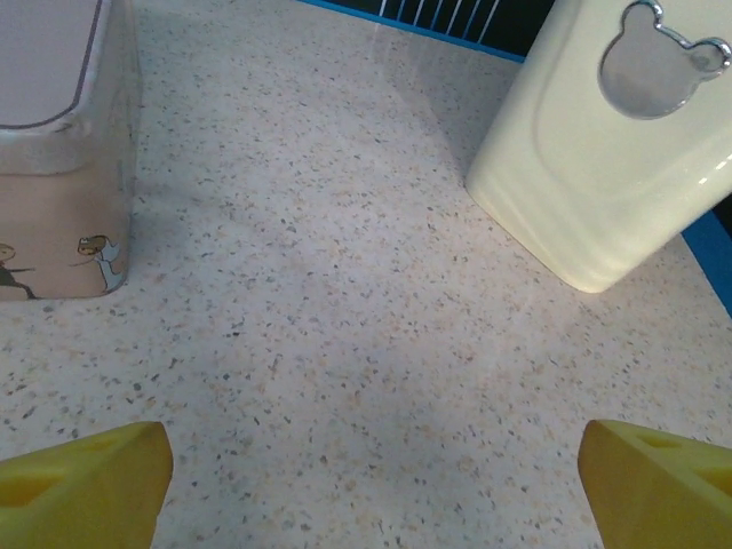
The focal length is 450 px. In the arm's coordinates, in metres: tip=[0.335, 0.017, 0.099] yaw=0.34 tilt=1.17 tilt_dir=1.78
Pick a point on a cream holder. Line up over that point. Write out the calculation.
Cream holder: at (606, 149)
Spot straight below the gripper: (307, 528)
Gap right in the picture ≈ 0.122 m
Gap up in the picture ≈ 0.155 m
Picture right, in the arm's axes = (cos(yaw), sin(yaw)) = (cos(0.34), sin(0.34)) = (0.943, 0.333)
Picture up, in the arm's axes = (-sin(yaw), cos(yaw)) = (-0.333, 0.943)
Move = gap right × picture right + gap up × picture up = 0.122 × (0.943, 0.333) + 0.155 × (-0.333, 0.943) = (0.063, 0.187) m
Goal = tip + move = (0.335, 0.017) + (0.063, 0.187) = (0.398, 0.204) m
Distance to move = √(0.063² + 0.187²) = 0.197 m
Lined up before moving (within 0.02 m)? 0.197 ≥ 0.02, so no
